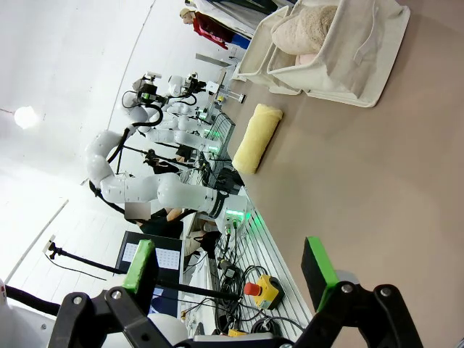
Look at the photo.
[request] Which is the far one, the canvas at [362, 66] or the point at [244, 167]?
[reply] The point at [244, 167].
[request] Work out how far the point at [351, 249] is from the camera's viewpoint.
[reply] 34.6 cm.
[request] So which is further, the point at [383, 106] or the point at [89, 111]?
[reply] The point at [89, 111].
